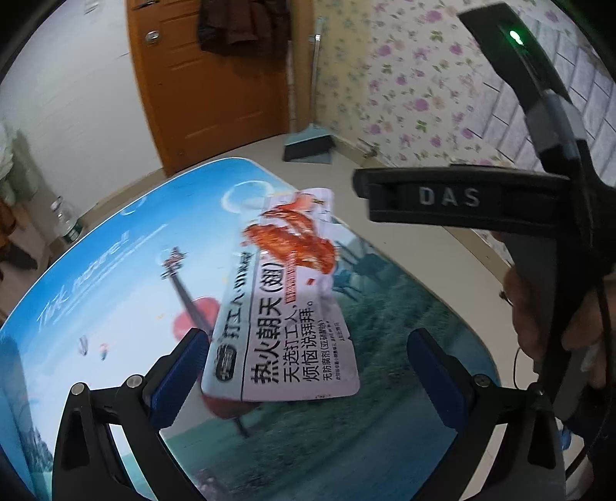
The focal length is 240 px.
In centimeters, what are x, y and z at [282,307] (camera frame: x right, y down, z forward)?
(-1.4, 2.6, 12.9)

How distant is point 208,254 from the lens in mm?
165

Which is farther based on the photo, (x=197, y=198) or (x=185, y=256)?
(x=197, y=198)

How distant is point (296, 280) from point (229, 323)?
1.83 inches

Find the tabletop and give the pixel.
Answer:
(96, 270)

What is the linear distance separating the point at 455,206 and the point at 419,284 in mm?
88

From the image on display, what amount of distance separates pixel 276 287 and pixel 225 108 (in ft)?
4.832

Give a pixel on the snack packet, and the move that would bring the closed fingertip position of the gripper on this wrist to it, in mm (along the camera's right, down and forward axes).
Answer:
(286, 307), offset (-11, -9, -2)

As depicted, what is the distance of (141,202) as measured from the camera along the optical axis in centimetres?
21.5

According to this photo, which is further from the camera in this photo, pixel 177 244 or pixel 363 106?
pixel 363 106

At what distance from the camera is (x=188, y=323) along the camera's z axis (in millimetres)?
130

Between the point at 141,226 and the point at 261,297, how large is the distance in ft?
0.512

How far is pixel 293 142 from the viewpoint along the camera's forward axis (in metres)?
1.207

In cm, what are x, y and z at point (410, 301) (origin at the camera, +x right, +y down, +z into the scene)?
(6.5, 2.5, 13.7)

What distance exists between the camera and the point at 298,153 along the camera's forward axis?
125.6 cm

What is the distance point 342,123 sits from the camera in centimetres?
121.8

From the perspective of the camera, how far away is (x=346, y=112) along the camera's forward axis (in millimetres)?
1143

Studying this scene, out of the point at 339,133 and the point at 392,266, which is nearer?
the point at 392,266

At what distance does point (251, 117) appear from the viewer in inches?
51.57
